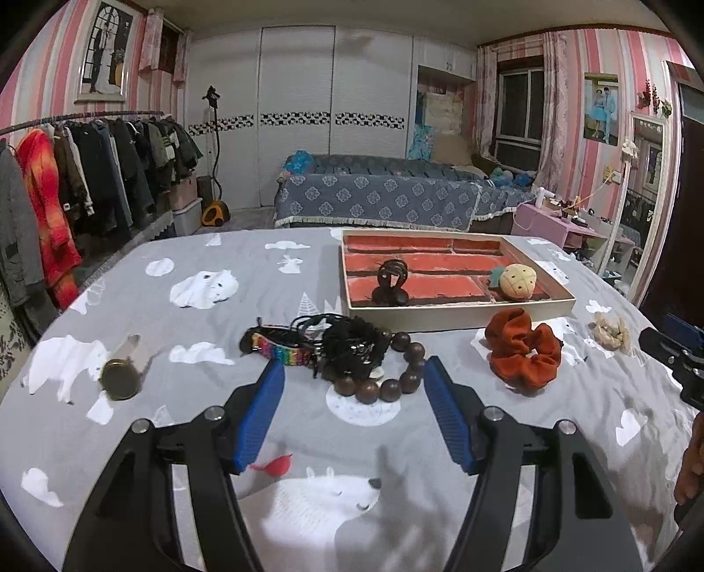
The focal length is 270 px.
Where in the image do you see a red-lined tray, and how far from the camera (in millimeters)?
(462, 312), 282 millimeters

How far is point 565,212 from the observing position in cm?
144.0

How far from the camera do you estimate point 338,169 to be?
8.949ft

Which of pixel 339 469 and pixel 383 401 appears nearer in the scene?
pixel 339 469

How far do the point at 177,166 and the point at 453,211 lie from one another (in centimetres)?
227.4

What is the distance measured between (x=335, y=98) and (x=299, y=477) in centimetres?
363.1

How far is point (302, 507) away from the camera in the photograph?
0.430 feet

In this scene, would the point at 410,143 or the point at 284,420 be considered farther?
the point at 410,143

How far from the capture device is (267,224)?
9.190ft

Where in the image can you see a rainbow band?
[280,349]

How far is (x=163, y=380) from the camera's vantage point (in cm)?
20.7

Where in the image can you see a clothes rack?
(88, 176)

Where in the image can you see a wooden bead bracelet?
(382, 386)

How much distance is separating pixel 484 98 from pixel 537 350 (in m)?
3.70

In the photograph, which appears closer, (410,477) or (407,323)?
(410,477)

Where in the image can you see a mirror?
[647, 206]

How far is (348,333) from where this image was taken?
236mm

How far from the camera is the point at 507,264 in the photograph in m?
0.45

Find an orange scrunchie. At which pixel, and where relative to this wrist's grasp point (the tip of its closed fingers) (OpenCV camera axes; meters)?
(522, 351), offset (0.170, 0.028, 0.096)

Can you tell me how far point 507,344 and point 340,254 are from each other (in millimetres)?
308

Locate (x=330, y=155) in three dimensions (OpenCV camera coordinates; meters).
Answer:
(-0.273, -1.632, 3.042)

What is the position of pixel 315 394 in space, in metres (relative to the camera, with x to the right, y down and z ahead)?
(-0.032, 0.091, 0.218)

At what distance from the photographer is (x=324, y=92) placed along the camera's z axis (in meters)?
2.71
